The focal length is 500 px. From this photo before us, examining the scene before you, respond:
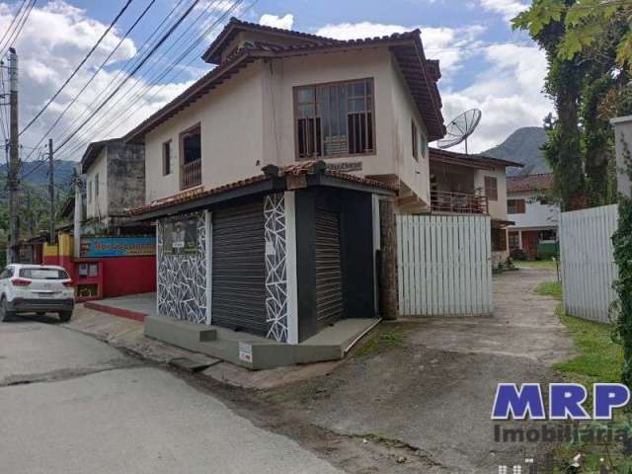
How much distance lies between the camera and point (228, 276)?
32.8 feet

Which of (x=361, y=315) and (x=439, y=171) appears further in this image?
(x=439, y=171)

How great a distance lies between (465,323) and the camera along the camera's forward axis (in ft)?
30.9

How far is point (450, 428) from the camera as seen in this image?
5.04 m

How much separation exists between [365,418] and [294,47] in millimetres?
8815

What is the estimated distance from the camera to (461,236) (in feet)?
33.4

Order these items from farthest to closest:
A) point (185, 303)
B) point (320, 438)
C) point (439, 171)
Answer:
1. point (439, 171)
2. point (185, 303)
3. point (320, 438)

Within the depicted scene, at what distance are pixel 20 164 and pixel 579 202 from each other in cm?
2352

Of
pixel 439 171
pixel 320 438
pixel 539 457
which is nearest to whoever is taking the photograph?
pixel 539 457

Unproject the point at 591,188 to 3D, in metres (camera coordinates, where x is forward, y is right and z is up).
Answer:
(16.81, 9.26, 1.65)

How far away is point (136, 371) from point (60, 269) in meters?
9.06

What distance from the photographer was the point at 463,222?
33.4ft

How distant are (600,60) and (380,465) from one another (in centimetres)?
1443

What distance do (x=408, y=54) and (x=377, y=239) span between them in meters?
4.60

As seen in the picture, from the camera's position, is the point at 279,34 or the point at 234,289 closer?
the point at 234,289

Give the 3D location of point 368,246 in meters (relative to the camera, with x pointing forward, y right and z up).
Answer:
(10.25, 1.08, -0.19)

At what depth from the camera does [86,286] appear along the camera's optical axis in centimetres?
1939

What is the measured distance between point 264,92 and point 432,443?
367 inches

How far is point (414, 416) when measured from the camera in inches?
216

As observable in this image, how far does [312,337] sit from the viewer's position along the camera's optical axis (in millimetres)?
8406

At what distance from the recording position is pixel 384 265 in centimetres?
1012

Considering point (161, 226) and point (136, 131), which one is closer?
point (161, 226)

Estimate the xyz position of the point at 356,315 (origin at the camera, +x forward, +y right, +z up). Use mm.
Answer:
(10234, 840, -1608)
